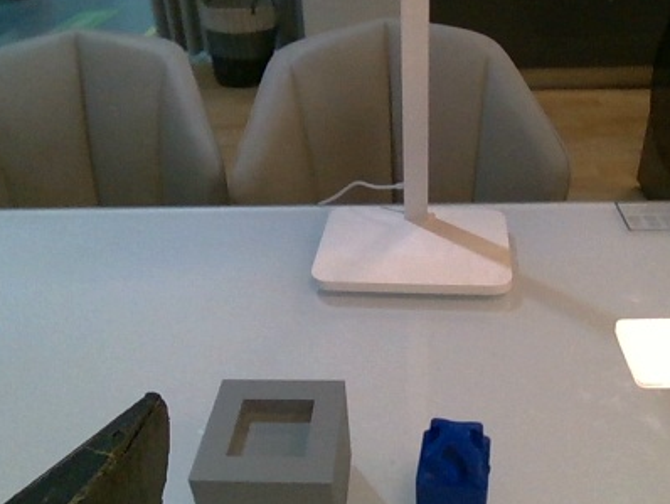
The point at (615,348) is at a depth of 61.8 centimeters.
In camera coordinates, the point at (369,307) has a depth of 70.8 centimeters.
The point at (480,98) lies at roughly 98.1 centimeters from the camera.
The z-distance from the camera to the point at (591,322) is 65.3 centimeters.
The camera's distance to the point at (542,122) comes out to 94.6 centimeters.
The distance from the camera to the point at (467,413) is 55.4 centimeters.
